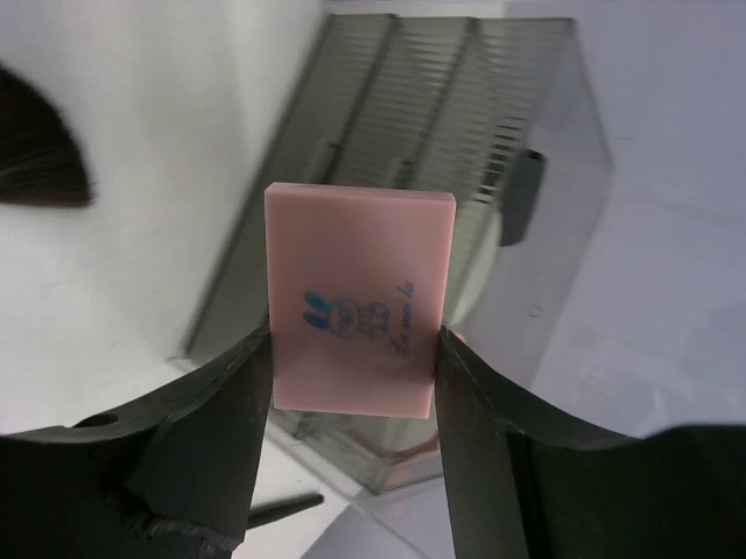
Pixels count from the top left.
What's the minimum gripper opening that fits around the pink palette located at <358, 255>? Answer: 5.1cm
